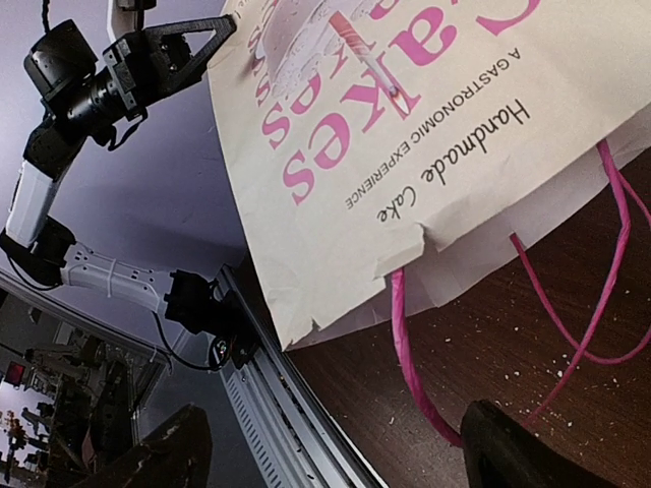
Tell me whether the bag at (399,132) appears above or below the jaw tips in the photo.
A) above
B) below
A)
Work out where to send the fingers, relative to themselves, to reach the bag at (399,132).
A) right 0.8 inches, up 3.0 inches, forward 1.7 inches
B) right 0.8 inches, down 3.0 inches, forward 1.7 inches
A)
